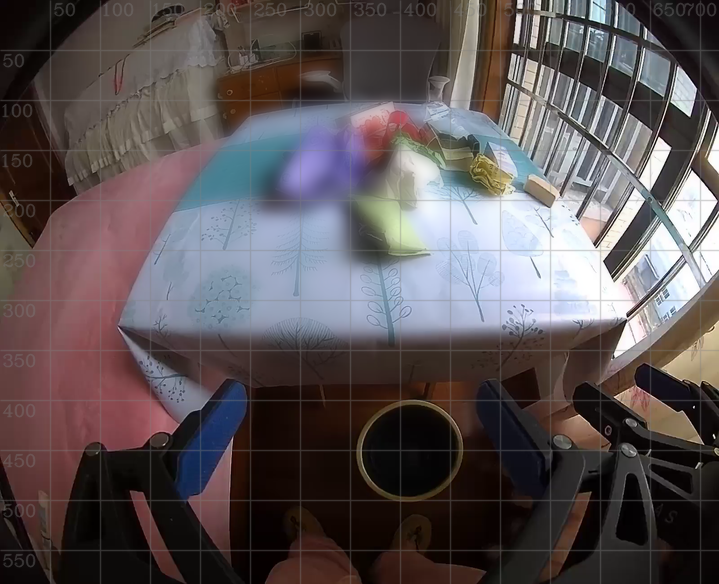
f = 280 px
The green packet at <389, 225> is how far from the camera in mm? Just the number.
266
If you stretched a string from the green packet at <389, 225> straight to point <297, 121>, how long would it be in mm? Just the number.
465
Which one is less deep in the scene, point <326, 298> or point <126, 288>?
point <326, 298>
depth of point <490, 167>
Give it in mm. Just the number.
320
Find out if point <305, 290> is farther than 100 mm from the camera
yes
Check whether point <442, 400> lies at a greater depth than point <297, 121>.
yes
